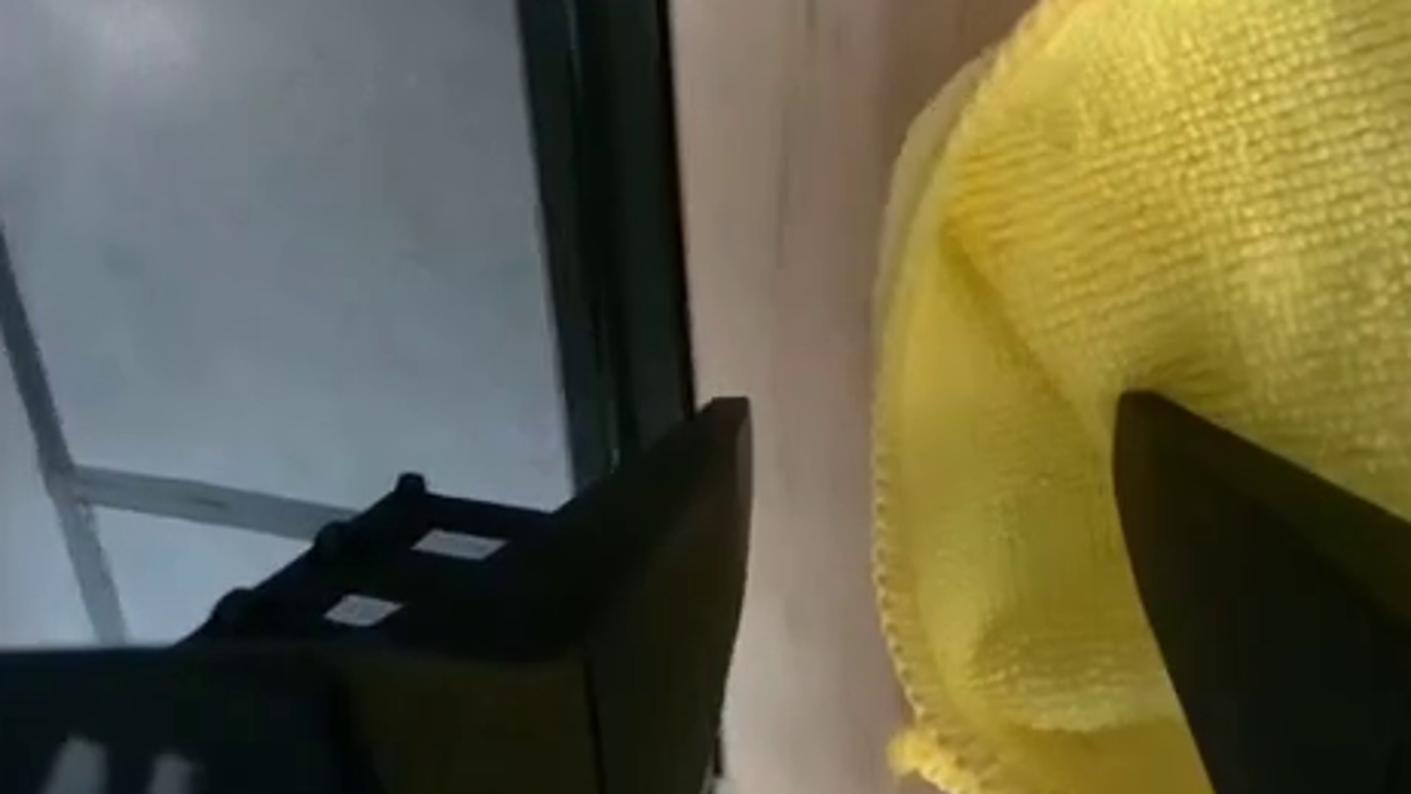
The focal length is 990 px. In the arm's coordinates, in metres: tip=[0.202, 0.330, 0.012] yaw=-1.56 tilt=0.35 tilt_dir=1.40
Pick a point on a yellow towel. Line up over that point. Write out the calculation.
Yellow towel: pixel (1360, 184)
Where the gripper would land: (950, 431)
Offset right in the picture ~ 0.038 m
Offset up in the picture ~ 0.030 m
Picture right, in the arm's axes = (cos(yaw), sin(yaw)) = (cos(-1.56), sin(-1.56)) = (0.011, -1.000)
Picture up, in the arm's axes = (-sin(yaw), cos(yaw)) = (1.000, 0.011)
Move = offset right * picture right + offset up * picture up = 0.038 * (0.011, -1.000) + 0.030 * (1.000, 0.011) = (0.030, -0.038) m
New position = tip + move = (0.202, 0.330) + (0.030, -0.038) = (0.232, 0.292) m
Distance to move = sqrt(0.030**2 + (-0.038)**2) = 0.048 m
Lined up before the move (within 0.02 m)? 0.048 >= 0.02, so no
